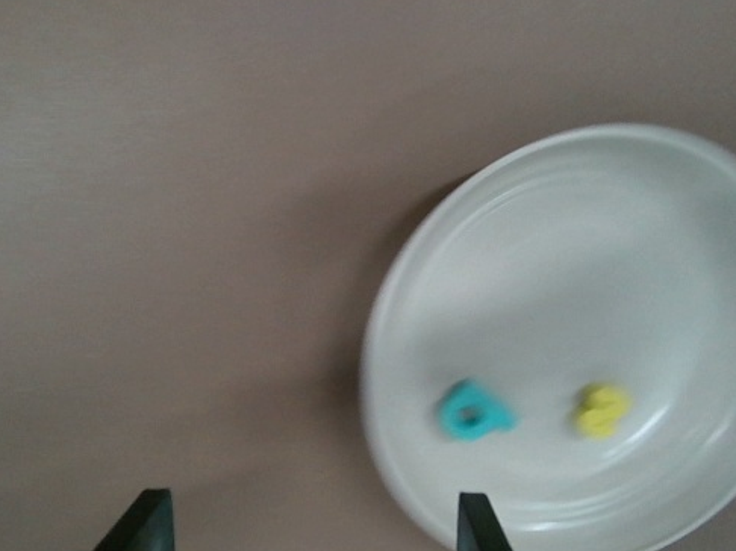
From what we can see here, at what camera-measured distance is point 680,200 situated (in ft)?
0.83

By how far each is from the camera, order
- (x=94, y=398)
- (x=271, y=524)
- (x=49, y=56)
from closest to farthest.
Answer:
(x=49, y=56) → (x=94, y=398) → (x=271, y=524)

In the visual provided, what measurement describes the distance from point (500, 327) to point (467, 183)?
0.07 m

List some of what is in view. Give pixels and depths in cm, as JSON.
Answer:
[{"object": "beige plate", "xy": [659, 238], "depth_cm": 26.1}]

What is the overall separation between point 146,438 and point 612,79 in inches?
10.09

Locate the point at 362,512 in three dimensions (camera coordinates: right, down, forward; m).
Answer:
(-0.003, 0.114, 0.276)

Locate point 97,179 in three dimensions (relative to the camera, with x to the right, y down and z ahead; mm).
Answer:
(-109, -39, 235)

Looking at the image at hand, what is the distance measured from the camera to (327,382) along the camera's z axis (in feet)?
0.86

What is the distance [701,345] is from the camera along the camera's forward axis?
0.27 m

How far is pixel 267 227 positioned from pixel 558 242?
0.12m

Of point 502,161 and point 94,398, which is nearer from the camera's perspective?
point 502,161

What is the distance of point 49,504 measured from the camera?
0.845 ft

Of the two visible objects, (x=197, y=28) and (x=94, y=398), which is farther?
(x=94, y=398)

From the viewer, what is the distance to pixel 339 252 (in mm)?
252

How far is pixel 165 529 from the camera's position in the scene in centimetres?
14.7

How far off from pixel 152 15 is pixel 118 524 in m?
0.19

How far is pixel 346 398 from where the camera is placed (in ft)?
0.87

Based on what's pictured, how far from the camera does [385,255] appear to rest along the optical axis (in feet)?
0.84
